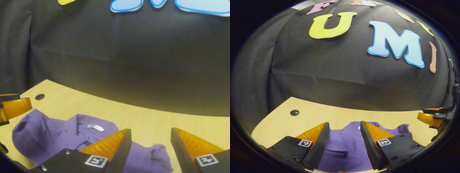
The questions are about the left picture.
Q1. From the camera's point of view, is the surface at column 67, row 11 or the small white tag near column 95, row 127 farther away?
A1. the surface at column 67, row 11

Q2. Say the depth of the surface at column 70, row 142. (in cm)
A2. 28.8 cm

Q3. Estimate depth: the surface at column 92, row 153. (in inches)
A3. 3.8 in

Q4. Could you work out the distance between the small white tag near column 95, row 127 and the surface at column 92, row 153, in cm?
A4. 25.2 cm

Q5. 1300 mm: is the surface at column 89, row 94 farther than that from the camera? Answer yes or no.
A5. no

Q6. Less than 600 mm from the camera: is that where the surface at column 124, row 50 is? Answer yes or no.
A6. yes

